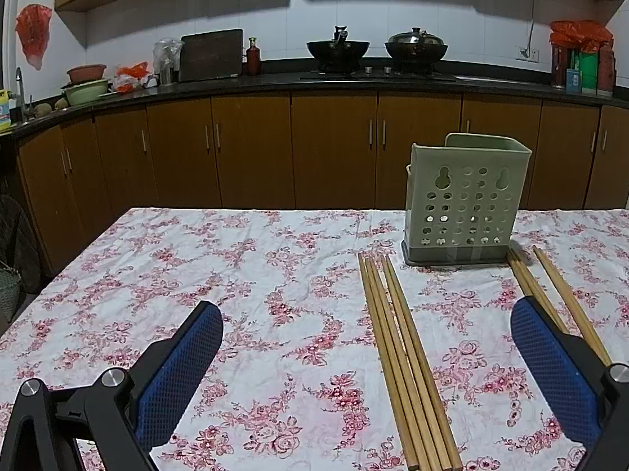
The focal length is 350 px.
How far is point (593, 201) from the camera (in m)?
1.701
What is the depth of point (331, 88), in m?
1.450
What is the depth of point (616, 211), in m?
0.557
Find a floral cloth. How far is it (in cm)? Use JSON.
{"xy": [282, 457], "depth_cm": 17.9}
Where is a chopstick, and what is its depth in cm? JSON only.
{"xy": [441, 435], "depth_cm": 19.9}
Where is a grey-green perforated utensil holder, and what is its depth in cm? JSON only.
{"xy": [463, 188], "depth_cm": 36.6}
